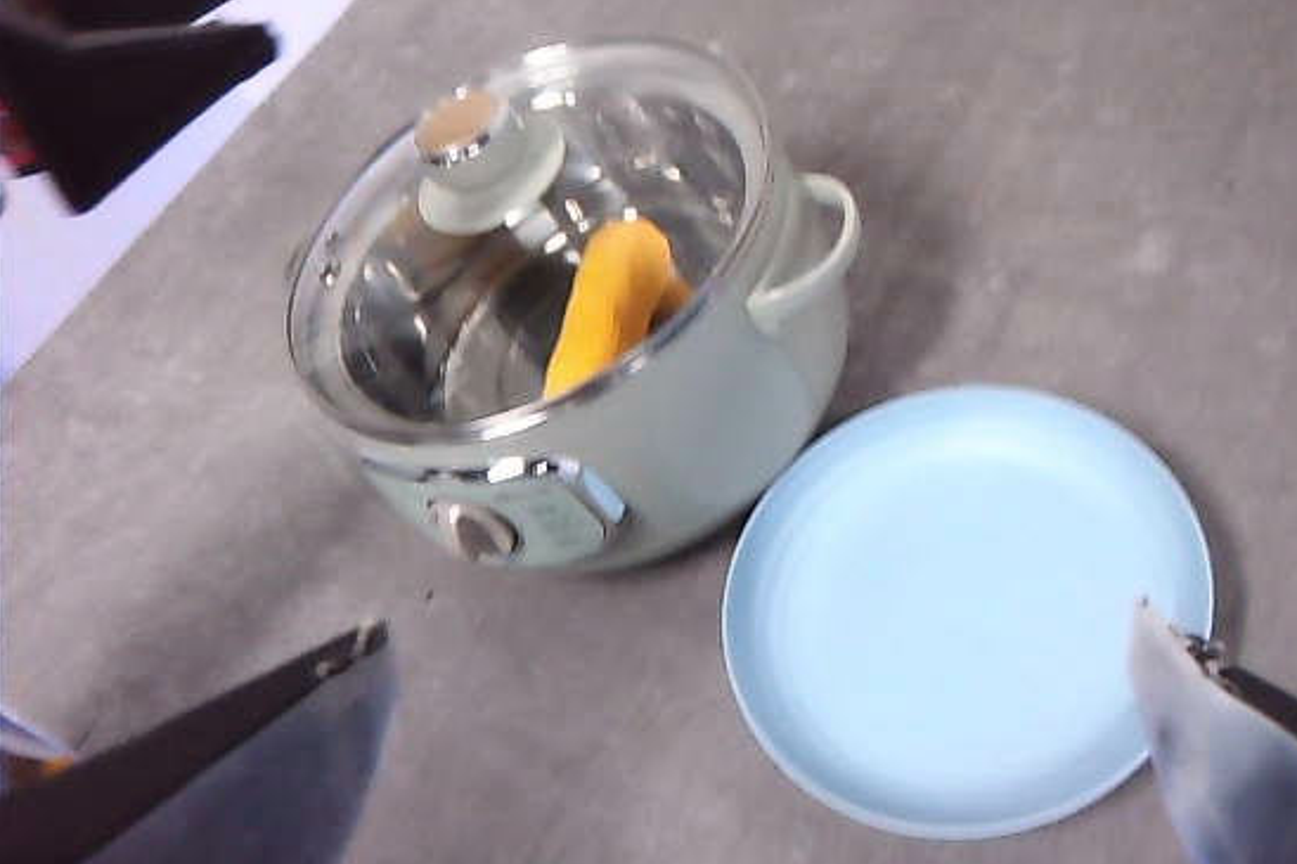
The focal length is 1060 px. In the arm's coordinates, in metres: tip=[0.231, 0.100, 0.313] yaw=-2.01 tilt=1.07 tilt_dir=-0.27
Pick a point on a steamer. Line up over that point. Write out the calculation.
Steamer: pixel (687, 424)
Where the gripper would land: below the picture
Error right in the picture ≈ -0.095 m
Error up in the picture ≈ 0.215 m
Picture right, in the arm's axes = (cos(yaw), sin(yaw)) = (cos(-2.01), sin(-2.01)) = (-0.425, -0.905)
Picture up, in the arm's axes = (-sin(yaw), cos(yaw)) = (0.905, -0.425)
Move = error right × picture right + error up × picture up = -0.095 × (-0.425, -0.905) + 0.215 × (0.905, -0.425) = (0.235, -0.005) m
Target = tip + move = (0.231, 0.100) + (0.235, -0.005) = (0.466, 0.095) m
Distance to move = √(0.235² + (-0.005)²) = 0.235 m
Already lined up (within 0.02 m)? 0.235 ≥ 0.02, so no
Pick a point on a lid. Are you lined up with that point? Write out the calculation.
Lid: pixel (663, 143)
Where the gripper would land: below the picture
Error right in the picture ≈ -0.113 m
Error up in the picture ≈ 0.388 m
Picture right, in the arm's axes = (cos(yaw), sin(yaw)) = (cos(-2.01), sin(-2.01)) = (-0.425, -0.905)
Picture up, in the arm's axes = (-sin(yaw), cos(yaw)) = (0.905, -0.425)
Move = error right × picture right + error up × picture up = -0.113 × (-0.425, -0.905) + 0.388 × (0.905, -0.425) = (0.399, -0.063) m
Target = tip + move = (0.231, 0.100) + (0.399, -0.063) = (0.630, 0.037) m
Distance to move = √(0.399² + (-0.063)²) = 0.404 m
Lined up (within 0.02 m)? 0.404 ≥ 0.02, so no
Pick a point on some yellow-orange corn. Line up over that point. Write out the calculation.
Yellow-orange corn: pixel (609, 304)
Where the gripper would land: below the picture
Error right in the picture ≈ -0.142 m
Error up in the picture ≈ 0.305 m
Picture right, in the arm's axes = (cos(yaw), sin(yaw)) = (cos(-2.01), sin(-2.01)) = (-0.425, -0.905)
Picture up, in the arm's axes = (-sin(yaw), cos(yaw)) = (0.905, -0.425)
Move = error right × picture right + error up × picture up = -0.142 × (-0.425, -0.905) + 0.305 × (0.905, -0.425) = (0.336, -0.001) m
Target = tip + move = (0.231, 0.100) + (0.336, -0.001) = (0.567, 0.099) m
Distance to move = √(0.336² + (-0.001)²) = 0.336 m
Already lined up (within 0.02 m)? 0.336 ≥ 0.02, so no
